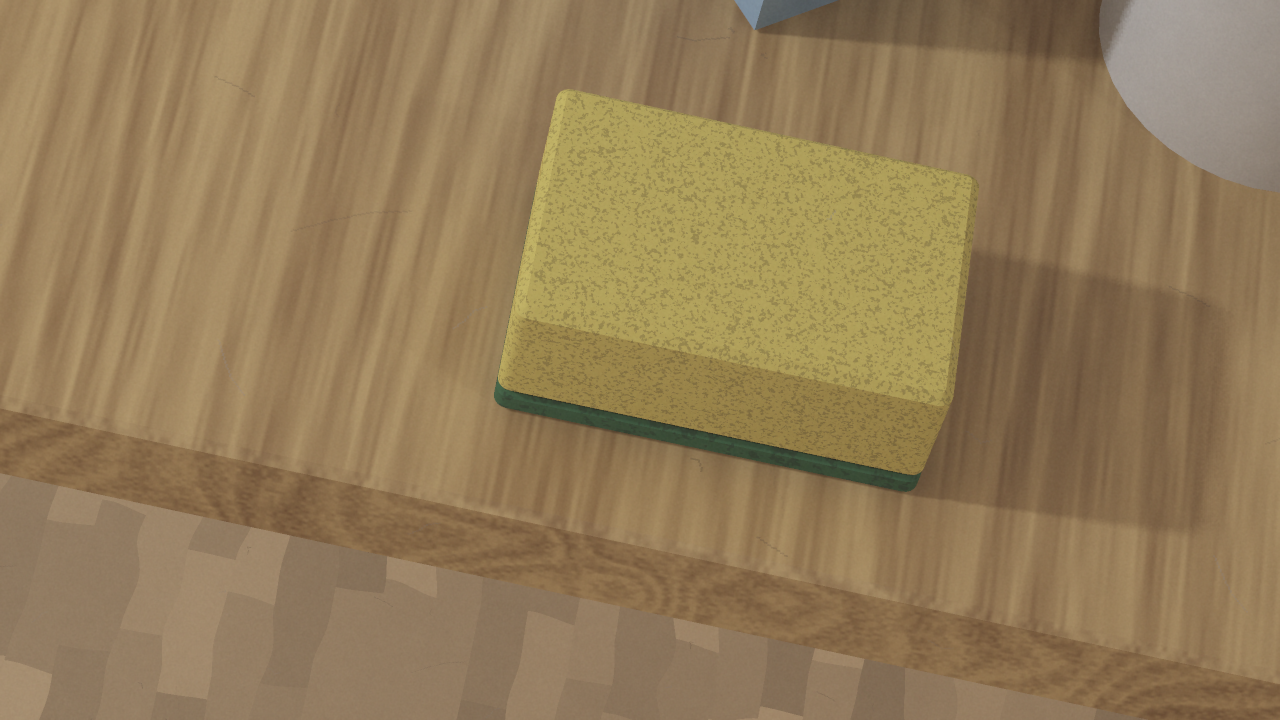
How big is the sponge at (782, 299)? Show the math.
Actual size ≈ 9.2 cm
Edge pixels: (524, 245), (960, 337)
Size in the image = √((960 − 524)² + (337 − 245)²) = 446 px
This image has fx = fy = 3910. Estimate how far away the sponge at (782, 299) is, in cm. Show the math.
Depth = focal length × actual size ÷ size in the image = 3910 × 9.2 ÷ 446 = 80.7 cm
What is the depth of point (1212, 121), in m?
0.875
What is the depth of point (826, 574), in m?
0.815
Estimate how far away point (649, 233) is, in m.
0.808
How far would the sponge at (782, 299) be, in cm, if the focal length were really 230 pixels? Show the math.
Depth = focal length × actual size ÷ size in the image = 230 × 9.2 ÷ 446 = 4.7 cm
